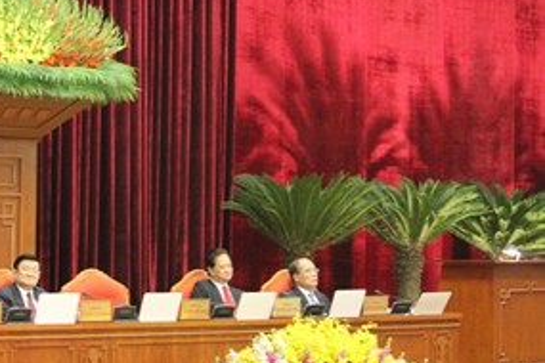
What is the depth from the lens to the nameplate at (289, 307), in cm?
1039.8
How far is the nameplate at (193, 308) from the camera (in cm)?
982.0
